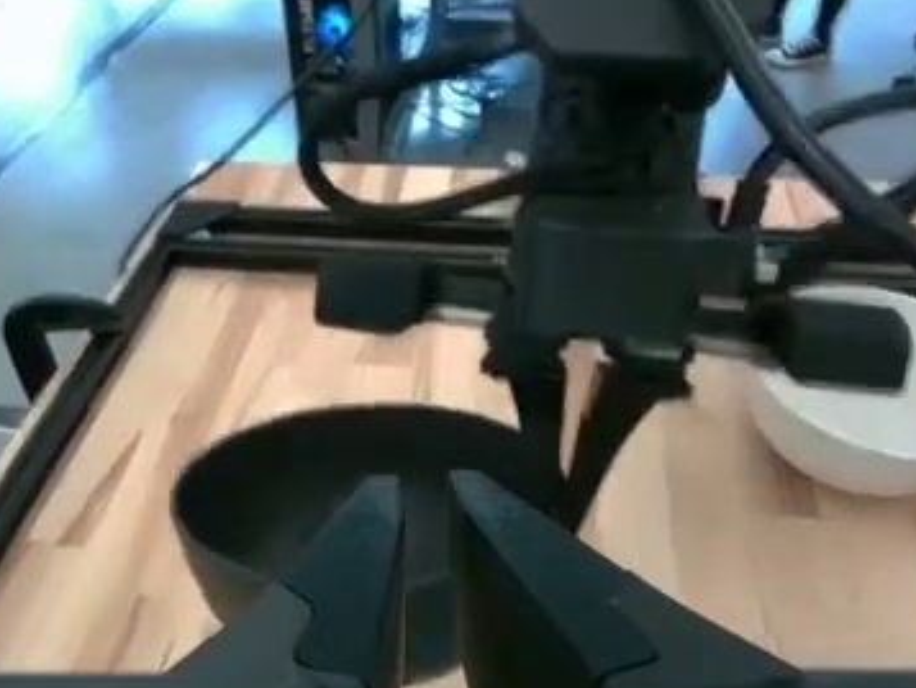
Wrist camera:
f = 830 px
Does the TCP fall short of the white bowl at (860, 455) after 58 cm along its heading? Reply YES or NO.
NO
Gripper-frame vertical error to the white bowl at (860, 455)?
down by 14.3 cm
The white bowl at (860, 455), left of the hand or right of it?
right
